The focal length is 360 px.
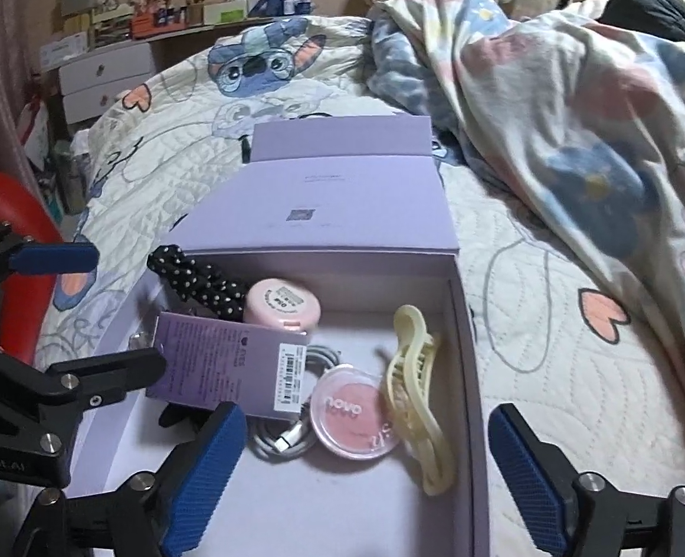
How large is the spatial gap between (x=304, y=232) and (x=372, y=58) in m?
0.607

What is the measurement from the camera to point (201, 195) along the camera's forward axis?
38.5cm

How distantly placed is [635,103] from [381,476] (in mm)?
404

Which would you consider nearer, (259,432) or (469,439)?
(469,439)

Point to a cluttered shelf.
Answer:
[168, 15]

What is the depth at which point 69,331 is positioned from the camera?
245 mm

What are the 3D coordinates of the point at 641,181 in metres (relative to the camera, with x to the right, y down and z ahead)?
(0.273, -0.098, 0.245)

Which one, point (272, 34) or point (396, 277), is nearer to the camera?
point (396, 277)

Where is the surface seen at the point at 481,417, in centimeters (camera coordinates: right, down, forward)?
(6.0, 6.0, 14.0)

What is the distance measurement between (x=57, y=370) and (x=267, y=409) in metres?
0.113

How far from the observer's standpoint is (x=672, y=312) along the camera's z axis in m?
0.202

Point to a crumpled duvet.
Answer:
[669, 168]

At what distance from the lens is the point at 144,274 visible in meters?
0.241

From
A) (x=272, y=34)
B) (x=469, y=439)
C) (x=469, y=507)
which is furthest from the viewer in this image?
(x=272, y=34)

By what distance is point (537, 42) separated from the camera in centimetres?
36.8

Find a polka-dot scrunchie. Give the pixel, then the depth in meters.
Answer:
[197, 274], 0.229 meters

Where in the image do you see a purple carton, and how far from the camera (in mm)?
(221,369), 187 mm

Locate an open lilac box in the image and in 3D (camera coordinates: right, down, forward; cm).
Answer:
(469, 351), at (6.4, 3.7, 17.4)

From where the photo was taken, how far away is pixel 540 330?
237mm

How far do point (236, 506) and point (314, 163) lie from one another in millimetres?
339

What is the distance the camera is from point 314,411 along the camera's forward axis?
18.6cm

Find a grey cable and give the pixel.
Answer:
(286, 434)

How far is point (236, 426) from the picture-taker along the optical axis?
0.333 feet
